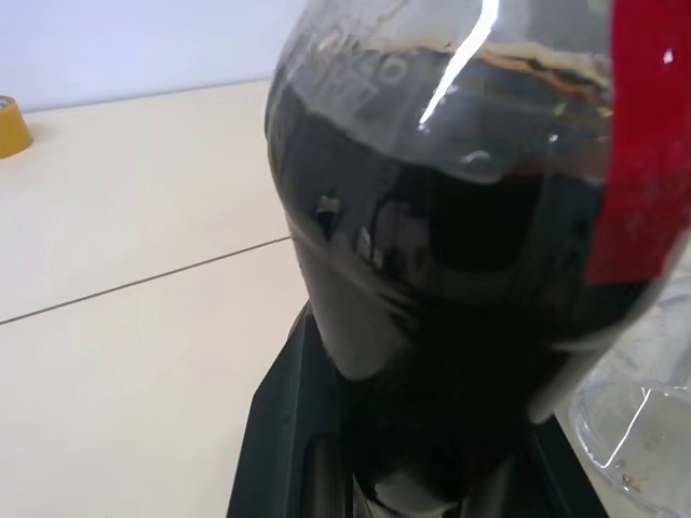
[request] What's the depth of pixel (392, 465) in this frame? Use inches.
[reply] 2.5 inches.
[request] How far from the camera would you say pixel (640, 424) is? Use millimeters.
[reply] 182 millimeters.
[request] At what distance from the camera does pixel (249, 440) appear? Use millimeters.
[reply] 59 millimeters.
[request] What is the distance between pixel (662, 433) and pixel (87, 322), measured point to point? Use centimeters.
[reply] 27.9 centimeters.
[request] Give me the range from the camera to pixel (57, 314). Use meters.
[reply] 0.229 meters.
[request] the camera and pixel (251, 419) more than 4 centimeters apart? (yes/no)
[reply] Yes.
